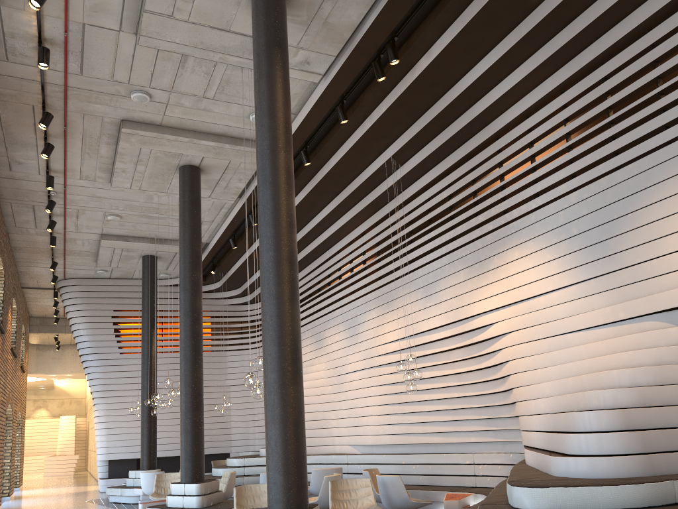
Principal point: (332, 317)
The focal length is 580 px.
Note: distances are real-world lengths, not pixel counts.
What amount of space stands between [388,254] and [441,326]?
2.19 metres

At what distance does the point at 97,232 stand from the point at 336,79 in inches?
314

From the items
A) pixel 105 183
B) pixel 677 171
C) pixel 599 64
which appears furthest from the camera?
pixel 105 183

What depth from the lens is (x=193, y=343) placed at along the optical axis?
9.49 meters

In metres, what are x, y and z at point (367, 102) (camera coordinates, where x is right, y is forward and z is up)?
(0.51, 8.33, 3.07)

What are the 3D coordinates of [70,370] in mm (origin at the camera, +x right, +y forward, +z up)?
(-12518, 27923, -2505)

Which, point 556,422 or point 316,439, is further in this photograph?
point 316,439

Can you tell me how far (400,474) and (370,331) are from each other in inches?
105

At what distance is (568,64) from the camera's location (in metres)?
6.72

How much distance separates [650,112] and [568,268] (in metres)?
1.79

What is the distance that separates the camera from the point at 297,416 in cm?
533

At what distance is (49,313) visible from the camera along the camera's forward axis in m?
21.3

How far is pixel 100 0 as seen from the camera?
252 inches

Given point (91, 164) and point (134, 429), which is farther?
point (134, 429)

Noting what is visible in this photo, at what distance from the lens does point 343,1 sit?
6.42 m

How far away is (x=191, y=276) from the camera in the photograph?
968cm

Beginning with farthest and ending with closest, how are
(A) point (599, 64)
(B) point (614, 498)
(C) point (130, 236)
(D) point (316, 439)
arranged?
(C) point (130, 236), (D) point (316, 439), (A) point (599, 64), (B) point (614, 498)

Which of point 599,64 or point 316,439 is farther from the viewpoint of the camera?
point 316,439

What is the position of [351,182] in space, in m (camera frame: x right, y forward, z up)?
(0.36, 10.53, 2.43)

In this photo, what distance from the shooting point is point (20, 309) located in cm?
1758

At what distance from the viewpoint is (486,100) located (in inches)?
300

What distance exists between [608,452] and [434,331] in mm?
4755

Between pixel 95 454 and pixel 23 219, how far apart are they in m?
14.1
